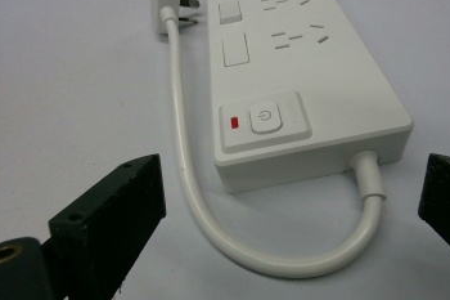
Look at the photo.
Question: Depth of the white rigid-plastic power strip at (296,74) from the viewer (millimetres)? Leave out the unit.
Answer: 141

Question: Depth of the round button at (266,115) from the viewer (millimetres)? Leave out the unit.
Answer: 123

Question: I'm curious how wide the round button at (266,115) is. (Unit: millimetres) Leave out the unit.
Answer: 13

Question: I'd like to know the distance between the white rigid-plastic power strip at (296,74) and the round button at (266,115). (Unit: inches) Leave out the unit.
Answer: 1.3

